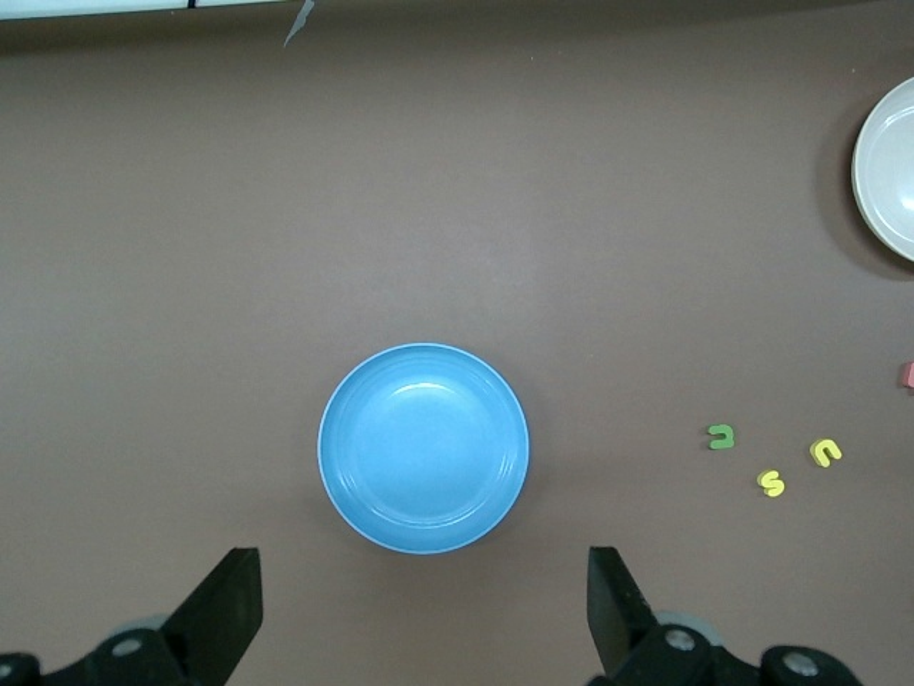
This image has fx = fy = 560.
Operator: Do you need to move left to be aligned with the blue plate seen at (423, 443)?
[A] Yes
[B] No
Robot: A
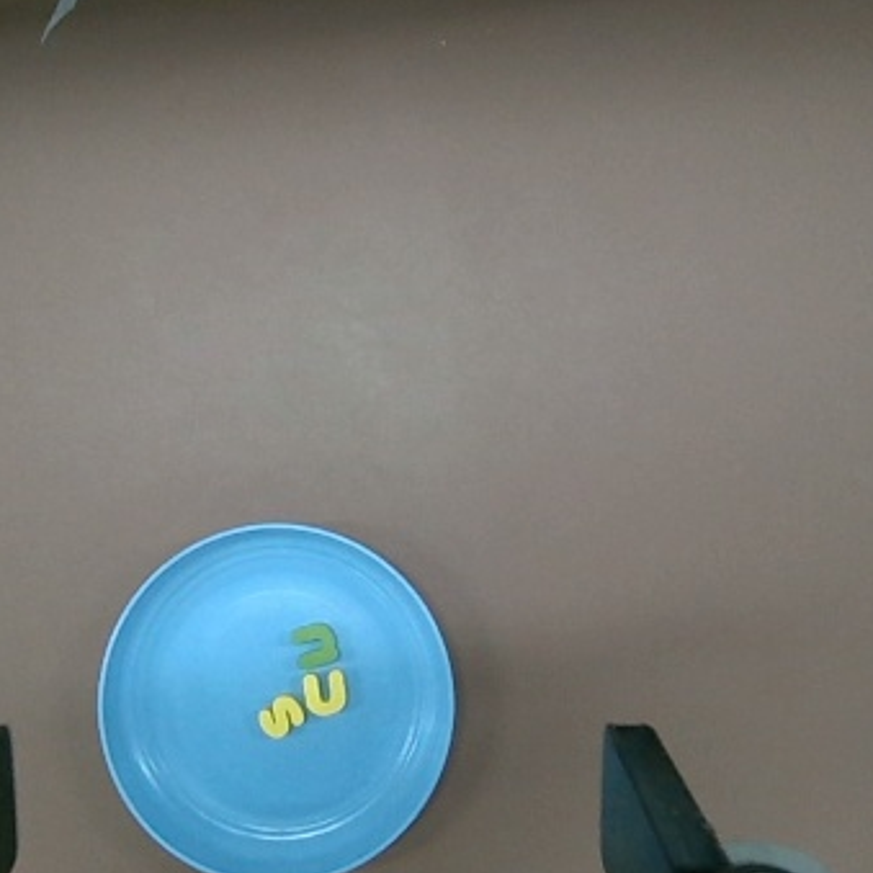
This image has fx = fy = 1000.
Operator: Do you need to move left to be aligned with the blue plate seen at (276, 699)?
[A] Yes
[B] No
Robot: A
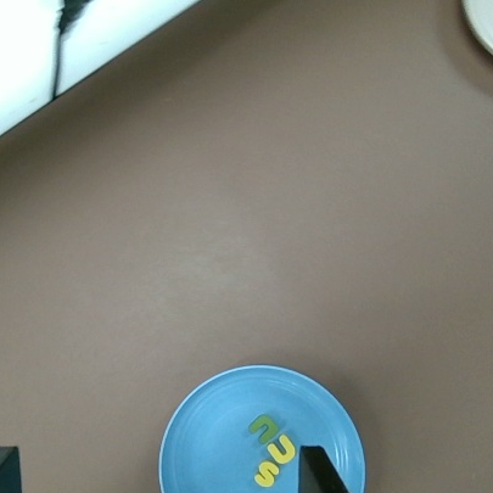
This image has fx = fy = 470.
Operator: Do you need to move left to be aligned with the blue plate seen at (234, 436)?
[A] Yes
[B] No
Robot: B
